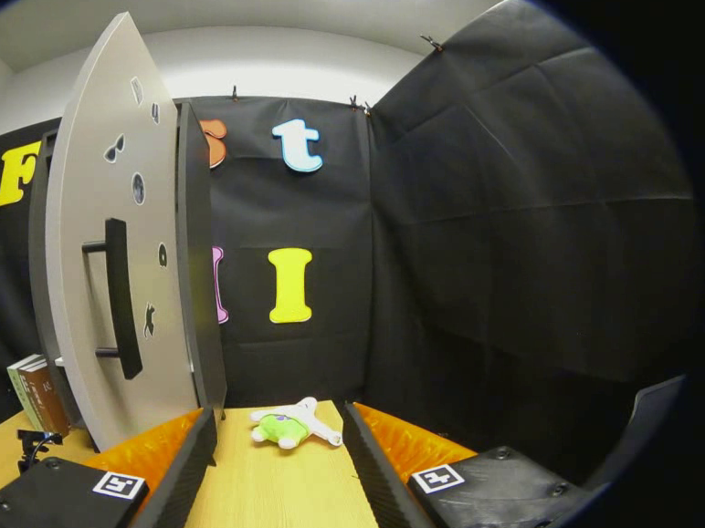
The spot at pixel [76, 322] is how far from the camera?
Approximately 12.6 cm.
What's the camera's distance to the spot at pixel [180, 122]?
Approximately 43.3 cm.
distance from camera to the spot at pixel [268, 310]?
Approximately 99.4 cm.
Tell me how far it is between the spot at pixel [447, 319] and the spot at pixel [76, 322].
Approximately 84.2 cm.
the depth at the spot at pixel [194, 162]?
Approximately 50.9 cm.
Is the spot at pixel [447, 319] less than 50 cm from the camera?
No.
